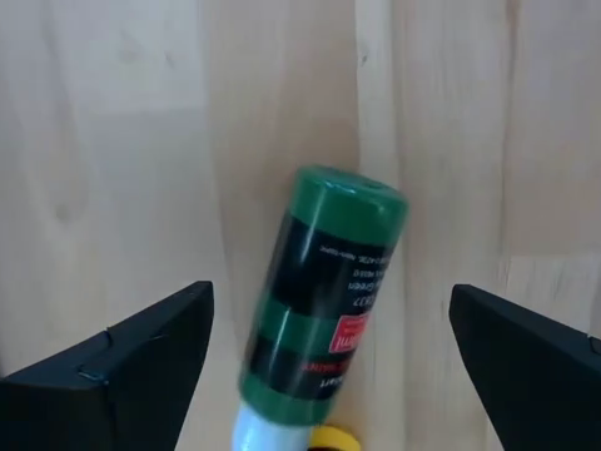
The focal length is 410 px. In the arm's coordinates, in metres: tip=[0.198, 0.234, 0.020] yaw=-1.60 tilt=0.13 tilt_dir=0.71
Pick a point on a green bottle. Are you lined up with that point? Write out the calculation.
Green bottle: pixel (324, 307)
Where the gripper would land: (330, 299)
Offset right in the picture: about -0.002 m
Offset up in the picture: about -0.003 m
Picture right, in the arm's axes = (cos(yaw), sin(yaw)) = (cos(-1.60), sin(-1.60)) = (-0.029, -1.000)
Picture up, in the arm's axes = (-sin(yaw), cos(yaw)) = (1.000, -0.029)
Move = offset right * picture right + offset up * picture up = -0.002 * (-0.029, -1.000) + (-0.003) * (1.000, -0.029) = (-0.003, 0.002) m
Goal = tip + move = (0.198, 0.234) + (-0.003, 0.002) = (0.195, 0.236) m
Distance to move = sqrt((-0.003)^2 + 0.002^2) = 0.004 m
Lined up (within 0.02 m)? 0.004 < 0.02, so yes
